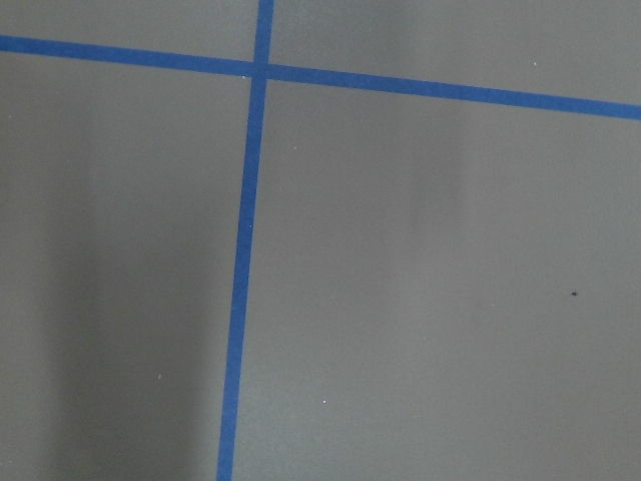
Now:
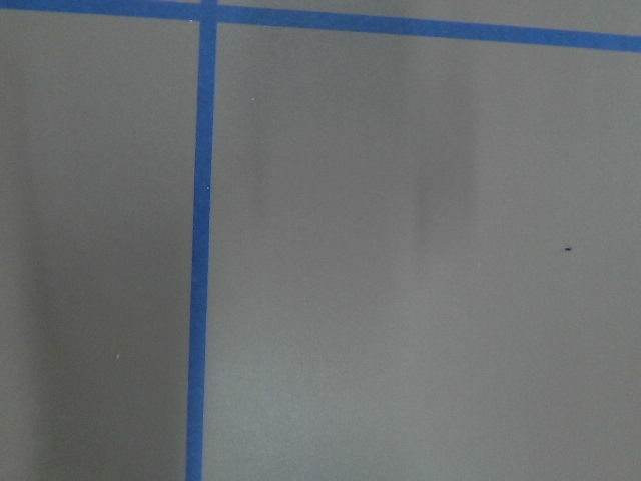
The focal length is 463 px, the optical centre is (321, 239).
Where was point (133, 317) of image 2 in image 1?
[176, 340]
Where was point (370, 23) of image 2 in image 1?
[402, 85]
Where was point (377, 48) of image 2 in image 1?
[407, 107]
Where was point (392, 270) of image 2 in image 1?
[413, 306]
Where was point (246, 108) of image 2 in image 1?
[289, 155]
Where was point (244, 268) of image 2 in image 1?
[280, 299]
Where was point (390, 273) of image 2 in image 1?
[412, 309]
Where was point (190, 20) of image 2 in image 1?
[243, 76]
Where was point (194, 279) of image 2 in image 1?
[234, 307]
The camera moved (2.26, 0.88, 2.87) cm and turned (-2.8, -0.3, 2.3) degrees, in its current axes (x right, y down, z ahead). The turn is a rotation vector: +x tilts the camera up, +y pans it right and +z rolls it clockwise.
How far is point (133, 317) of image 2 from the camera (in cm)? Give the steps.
In image 1: (176, 340)
Lens distortion: small
Without the rotation = (176, 340) rotated by (2.8, 0.3, -2.3) degrees = (184, 322)
Disparity in x = 184 - 133 = 51 px
Pixels from centre = 184 - 321 = -137 px
Depth = (focal length · move right - pixels from centre · move ahead) / disparity = (463 · 2.26 - (-137) · 2.87) / 51 = (1046.38 - (-393.19)) / 51 = 1439.57 / 51 = 28.2 cm
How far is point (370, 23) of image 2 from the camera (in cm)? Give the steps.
In image 1: (402, 85)
Lens distortion: small
Without the rotation = (402, 85) rotated by (2.8, 0.3, -2.3) degrees = (399, 56)
Disparity in y = 56 - 23 = 33 px
Pixels from centre = 56 - 239 = -183 px
Depth = (focal length · move down - pixels from centre · move ahead) / disparity = (463 · 0.88 - (-183) · 2.87) / 33 = (407.44 - (-525.21)) / 33 = 932.65 / 33 = 28.3 cm
